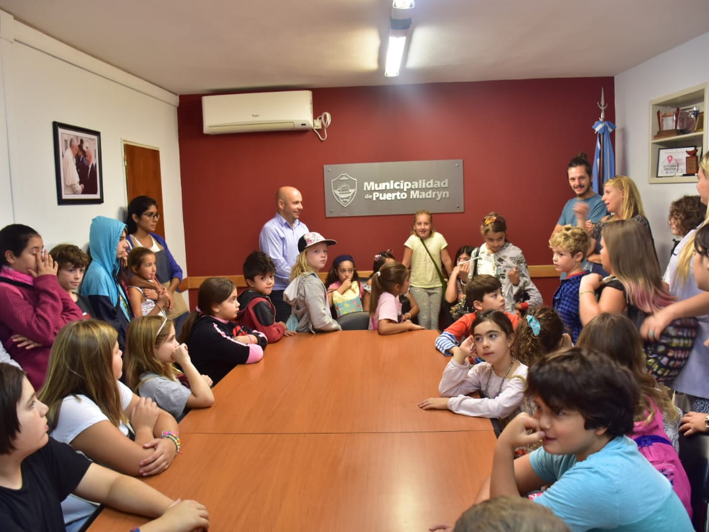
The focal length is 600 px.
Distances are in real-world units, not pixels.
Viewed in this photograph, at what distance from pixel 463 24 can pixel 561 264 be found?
1.74 metres

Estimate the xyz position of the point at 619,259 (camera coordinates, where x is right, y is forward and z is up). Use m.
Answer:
(1.11, 2.50, 0.03)

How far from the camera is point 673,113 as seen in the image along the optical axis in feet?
16.0

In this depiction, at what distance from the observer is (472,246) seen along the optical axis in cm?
607

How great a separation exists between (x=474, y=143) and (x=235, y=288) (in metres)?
3.72

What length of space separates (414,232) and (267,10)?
2.85 m

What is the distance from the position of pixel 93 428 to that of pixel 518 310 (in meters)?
2.85

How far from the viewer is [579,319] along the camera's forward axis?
10.1ft

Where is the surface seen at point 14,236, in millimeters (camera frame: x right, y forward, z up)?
(-1749, 3056, 150)

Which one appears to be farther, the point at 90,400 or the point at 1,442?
the point at 90,400

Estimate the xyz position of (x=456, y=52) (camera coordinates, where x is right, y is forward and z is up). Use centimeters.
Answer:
(82, 477, 171)

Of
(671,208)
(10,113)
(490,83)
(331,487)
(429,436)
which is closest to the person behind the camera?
(331,487)

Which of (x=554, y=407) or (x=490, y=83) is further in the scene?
(x=490, y=83)

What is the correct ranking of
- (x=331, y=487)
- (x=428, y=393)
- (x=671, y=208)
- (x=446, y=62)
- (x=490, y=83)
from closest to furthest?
(x=331, y=487) < (x=428, y=393) < (x=671, y=208) < (x=446, y=62) < (x=490, y=83)

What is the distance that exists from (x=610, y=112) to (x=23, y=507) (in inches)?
239

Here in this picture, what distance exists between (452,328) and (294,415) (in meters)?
1.24

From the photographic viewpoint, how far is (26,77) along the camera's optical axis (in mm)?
3618

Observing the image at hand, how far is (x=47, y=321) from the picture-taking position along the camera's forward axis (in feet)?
9.63

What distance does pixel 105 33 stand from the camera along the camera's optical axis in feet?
12.6

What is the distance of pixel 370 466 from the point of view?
1906 mm

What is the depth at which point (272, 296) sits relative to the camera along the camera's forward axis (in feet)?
16.2

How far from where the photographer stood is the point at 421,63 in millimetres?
5166
